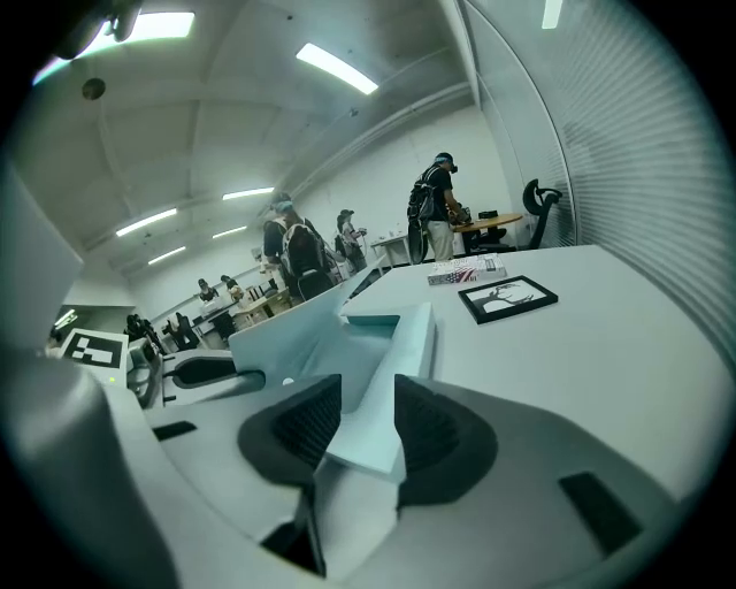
### Which is closest to the camera between the spot at (311, 250) and the spot at (366, 150)?
spot at (311, 250)

### Report the depth value at the spot at (247, 170). Use m. Digits only.
3.09

### Guess how far the spot at (328, 163) is from the lens. Use m. Digits only.
3.19

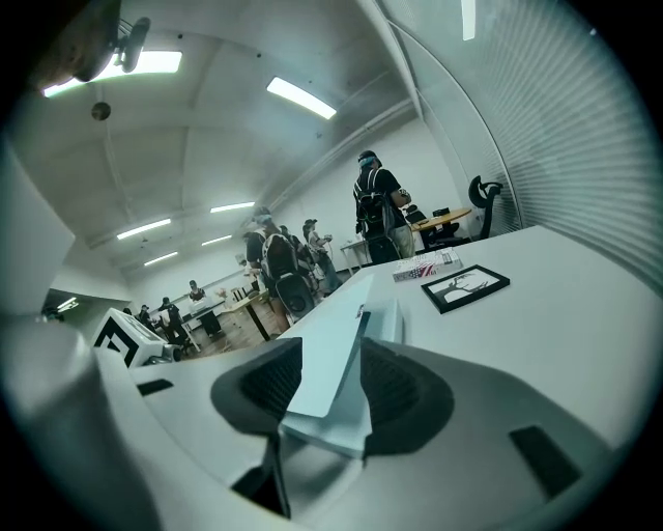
### Which is closest to the camera between the spot at (225, 327) and the spot at (431, 161)?
spot at (431, 161)

### Report the depth value at the spot at (262, 260). Use m. Digits only.
1.45

### Guess how far the spot at (260, 175) is from the lens. Use m. Digits only.
3.82

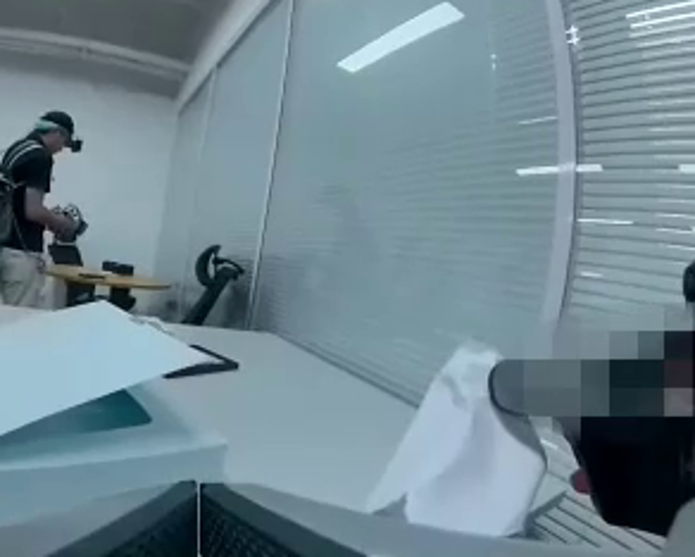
### Which is closest to the camera between the spot at (520, 417) and the spot at (417, 172)?
spot at (520, 417)

### Report the depth value at the spot at (110, 172). Use m. Digits only.
2.88

### Guess how far the spot at (372, 389) is from the lens. Use m. Digits only.
0.84

